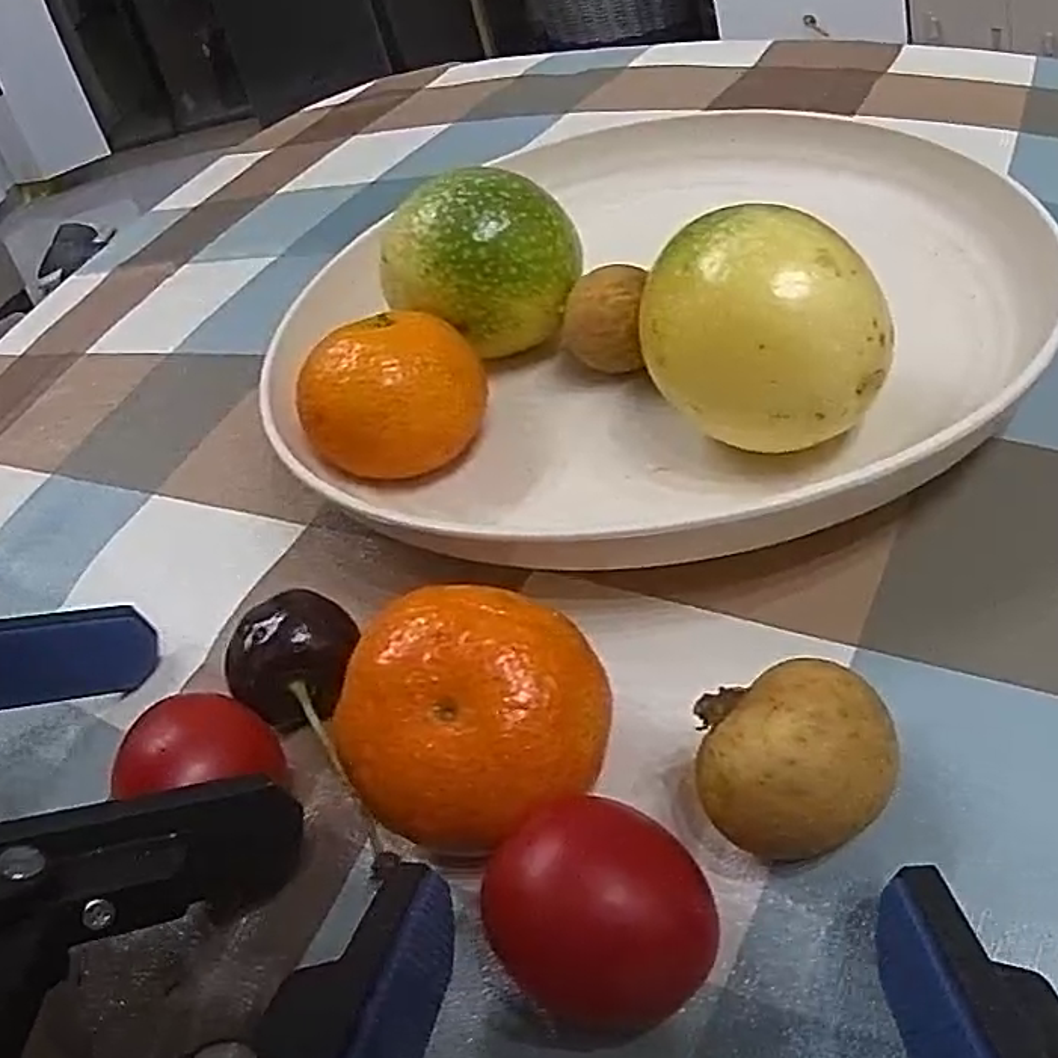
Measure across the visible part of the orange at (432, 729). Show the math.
Real span ≈ 4.9 cm
Edges: (349, 777), (587, 640)
Span in the image = √((587 - 349)² + (777 - 640)²) = 275 px
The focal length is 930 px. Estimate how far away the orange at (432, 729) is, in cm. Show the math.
Distance = focal length · real span / span in the image = 930 · 4.9 / 275 = 16.6 cm
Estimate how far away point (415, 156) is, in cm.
43.3
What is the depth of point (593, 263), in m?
0.29
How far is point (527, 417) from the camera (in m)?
0.25
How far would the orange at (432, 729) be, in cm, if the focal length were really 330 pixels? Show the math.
Distance = focal length · real span / span in the image = 330 · 4.9 / 275 = 5.9 cm
